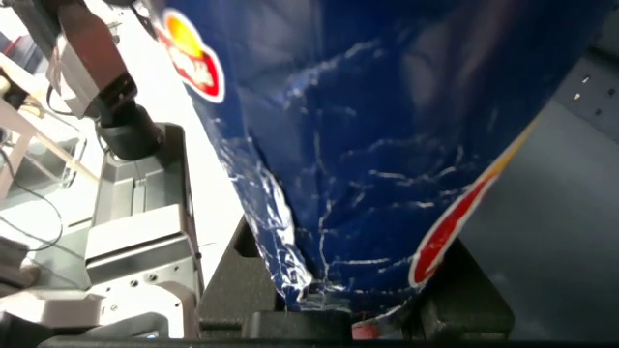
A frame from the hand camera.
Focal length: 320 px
Q: I want the one farther from the camera, the spot at pixel (131, 207) or the spot at pixel (593, 201). Reply in plain English.
A: That would be the spot at pixel (131, 207).
Q: Which is the more faraway one, the spot at pixel (133, 284) or the spot at pixel (498, 217)? Reply in plain English.
A: I think the spot at pixel (133, 284).
Q: Who's closer to the camera, the spot at pixel (510, 193) or the spot at pixel (126, 225)? Reply in plain English.
A: It looks like the spot at pixel (510, 193) is nearer.
Q: distance from the spot at pixel (498, 217) to the spot at pixel (126, 225)? Reply in plain English.
A: About 18.0 inches apart.
Q: What's the camera's distance to the spot at pixel (537, 242)? Reply in plain English.
A: The spot at pixel (537, 242) sits about 9.7 inches away.
Q: Could you tell me how far apart the spot at pixel (131, 207) and the spot at pixel (133, 284) really are? Reply in plain English.
A: Just about 4.5 inches.
